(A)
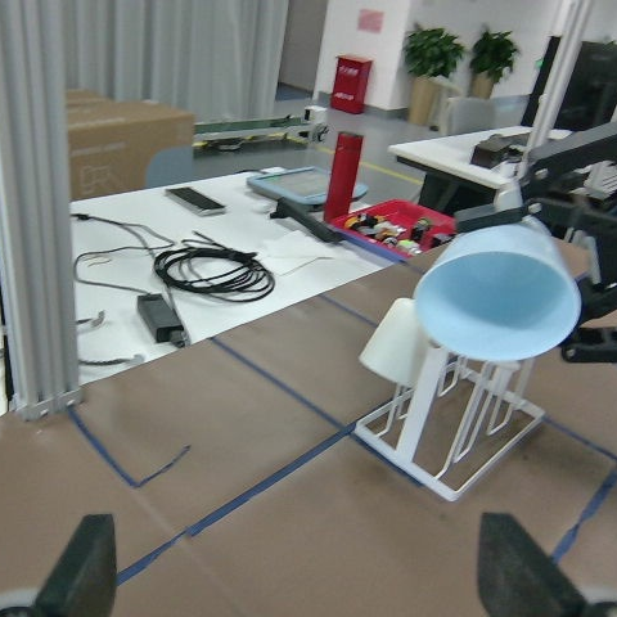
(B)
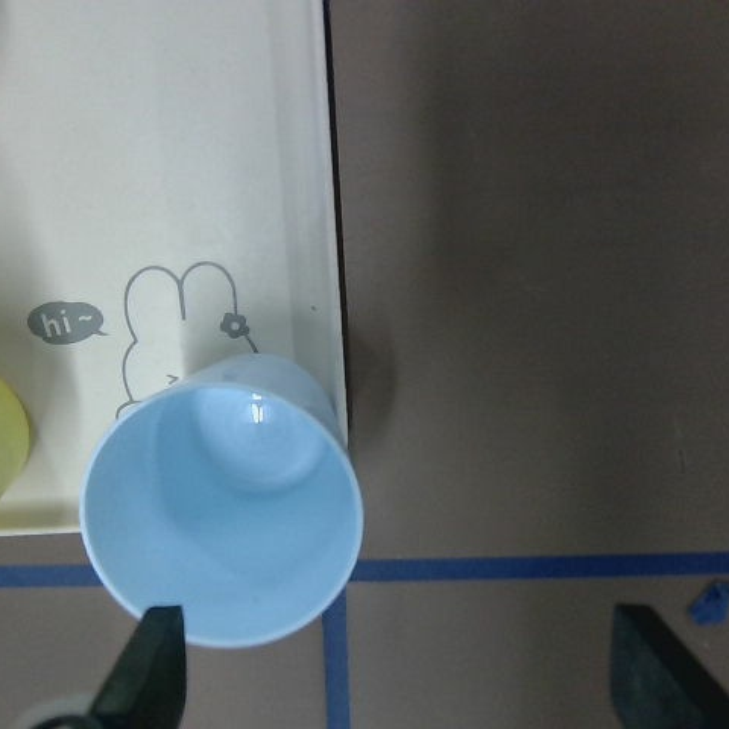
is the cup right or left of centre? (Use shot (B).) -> left
